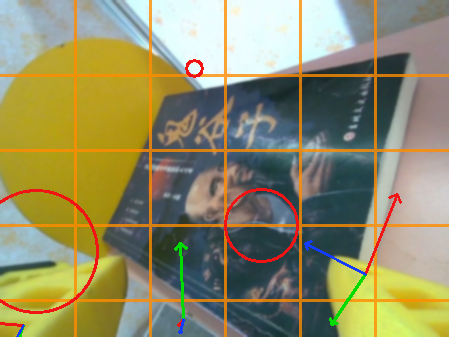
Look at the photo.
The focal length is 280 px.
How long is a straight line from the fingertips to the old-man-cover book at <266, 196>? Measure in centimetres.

about 5.3 cm

